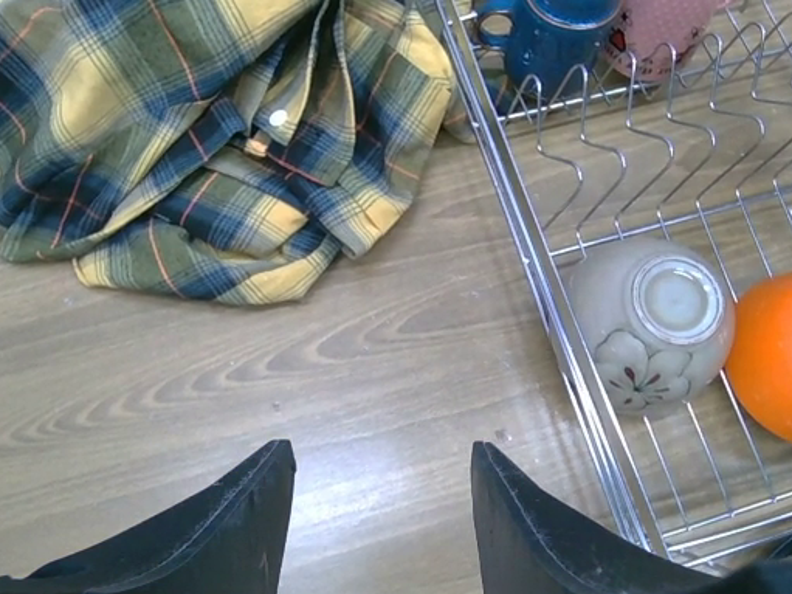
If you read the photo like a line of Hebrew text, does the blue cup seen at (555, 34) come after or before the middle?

before

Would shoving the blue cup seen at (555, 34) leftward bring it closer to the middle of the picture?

yes

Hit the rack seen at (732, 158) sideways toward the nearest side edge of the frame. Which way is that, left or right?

right

